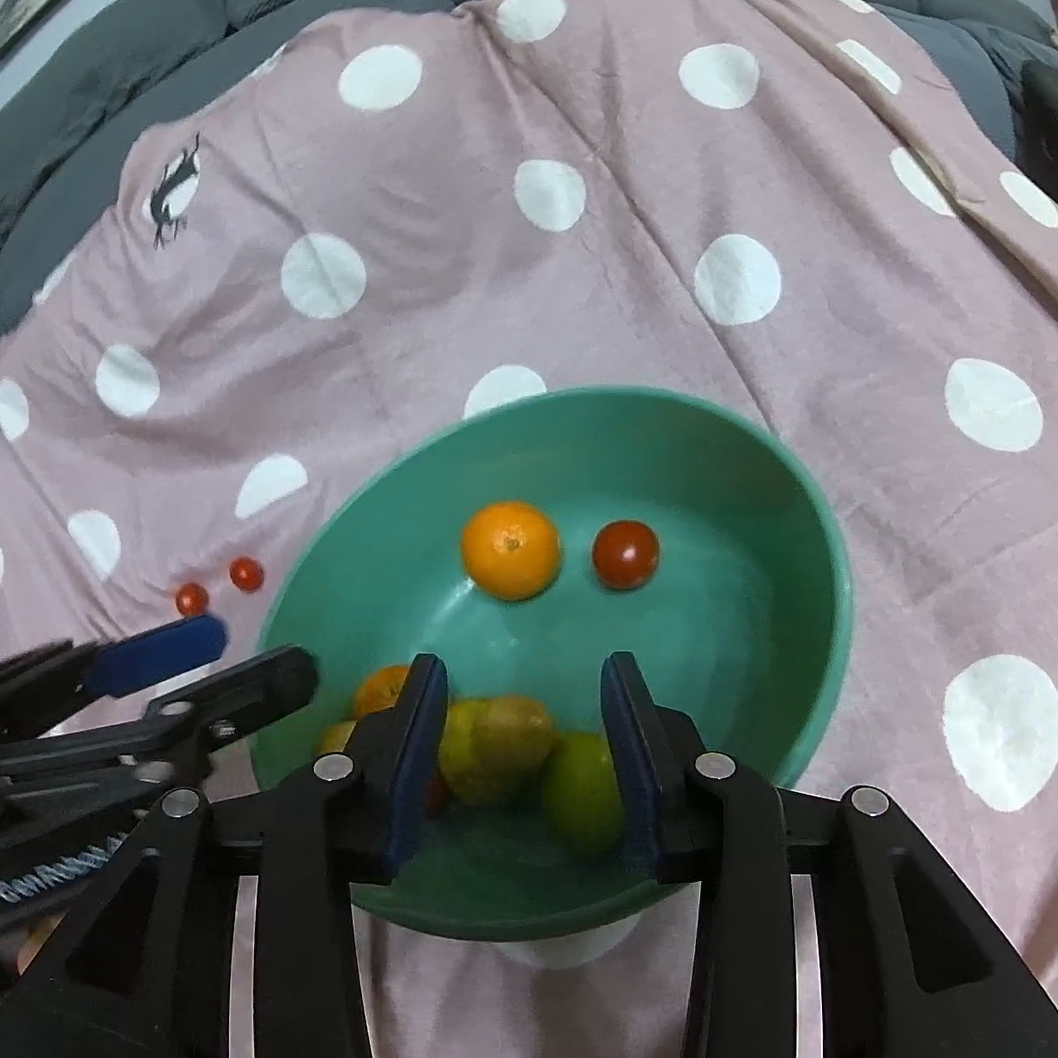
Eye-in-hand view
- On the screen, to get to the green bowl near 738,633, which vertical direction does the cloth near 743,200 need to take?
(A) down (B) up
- (A) down
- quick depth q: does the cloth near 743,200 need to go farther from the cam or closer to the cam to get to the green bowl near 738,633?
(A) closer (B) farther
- (A) closer
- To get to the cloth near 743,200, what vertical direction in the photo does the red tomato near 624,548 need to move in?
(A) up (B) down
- (A) up
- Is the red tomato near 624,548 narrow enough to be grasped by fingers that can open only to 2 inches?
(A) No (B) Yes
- (B) Yes
